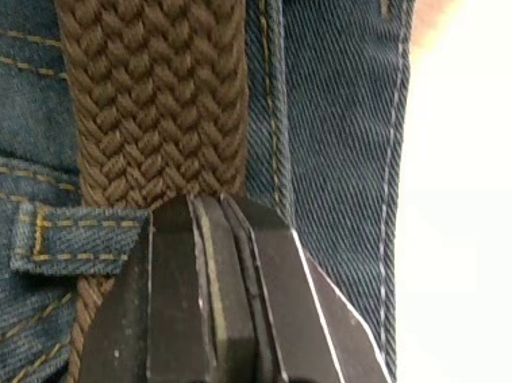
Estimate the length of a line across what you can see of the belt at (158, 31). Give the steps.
Actual size ≈ 2.8 cm
Edge pixels: (61, 34), (243, 30)
Size in the image = √((243 − 61)² + (34 − 30)²) = 182 px
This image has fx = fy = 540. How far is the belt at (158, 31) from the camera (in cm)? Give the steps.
Depth = focal length × actual size / size in the image = 540 × 2.8 / 182 = 8.3 cm
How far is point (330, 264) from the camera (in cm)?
9.8
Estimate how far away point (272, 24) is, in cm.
9.2
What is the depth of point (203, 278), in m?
0.07
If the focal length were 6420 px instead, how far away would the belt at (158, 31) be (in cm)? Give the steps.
Depth = focal length × actual size / size in the image = 6420 × 2.8 / 182 = 98.8 cm
